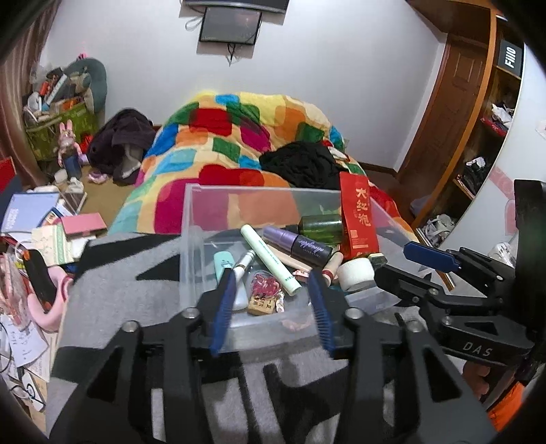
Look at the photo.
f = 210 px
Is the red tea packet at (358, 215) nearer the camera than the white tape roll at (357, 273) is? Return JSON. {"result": false}
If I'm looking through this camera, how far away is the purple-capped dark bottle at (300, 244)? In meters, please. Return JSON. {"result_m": 0.237}
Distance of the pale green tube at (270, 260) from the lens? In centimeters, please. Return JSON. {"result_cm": 22.7}
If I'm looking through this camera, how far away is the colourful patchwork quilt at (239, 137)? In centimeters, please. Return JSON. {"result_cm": 70.0}
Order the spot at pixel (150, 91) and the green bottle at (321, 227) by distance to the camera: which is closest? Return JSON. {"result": "green bottle at (321, 227)"}
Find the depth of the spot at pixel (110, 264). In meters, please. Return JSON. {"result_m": 0.188}
